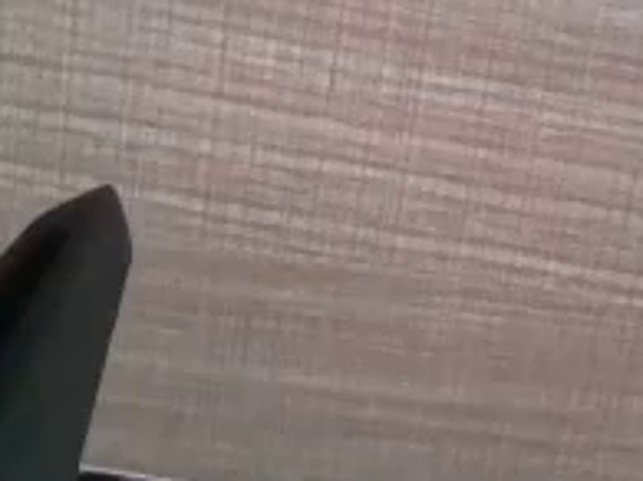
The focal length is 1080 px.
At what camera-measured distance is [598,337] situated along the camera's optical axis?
23.7cm

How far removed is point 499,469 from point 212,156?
3.79 inches

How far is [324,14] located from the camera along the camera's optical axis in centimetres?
22.9

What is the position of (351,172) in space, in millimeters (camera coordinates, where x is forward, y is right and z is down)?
(235, 7, -15)

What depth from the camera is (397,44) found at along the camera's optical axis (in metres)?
0.229

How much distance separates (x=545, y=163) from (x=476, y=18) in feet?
0.112

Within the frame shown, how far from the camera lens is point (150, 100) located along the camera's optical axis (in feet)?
0.778

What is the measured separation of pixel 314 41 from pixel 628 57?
0.066 metres

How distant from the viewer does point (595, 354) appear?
23.8 cm

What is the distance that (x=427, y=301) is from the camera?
0.240 m

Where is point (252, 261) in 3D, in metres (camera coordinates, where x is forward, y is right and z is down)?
(0.242, -0.014, 0.005)

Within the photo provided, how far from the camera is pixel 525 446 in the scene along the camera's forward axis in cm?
24.4

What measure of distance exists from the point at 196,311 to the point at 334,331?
0.102ft

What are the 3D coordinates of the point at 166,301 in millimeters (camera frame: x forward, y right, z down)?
(246, -33, 14)

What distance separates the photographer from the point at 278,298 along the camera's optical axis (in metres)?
0.243

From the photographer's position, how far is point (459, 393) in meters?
0.243
